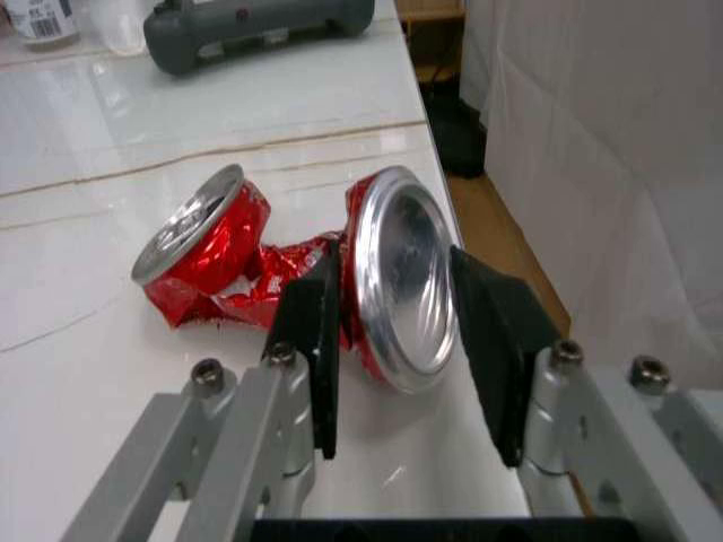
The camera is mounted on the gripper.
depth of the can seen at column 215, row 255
~14.4 cm
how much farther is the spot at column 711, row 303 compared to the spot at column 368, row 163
~33.5 cm
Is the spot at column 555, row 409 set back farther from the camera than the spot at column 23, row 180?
no
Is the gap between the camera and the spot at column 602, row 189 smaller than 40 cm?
no
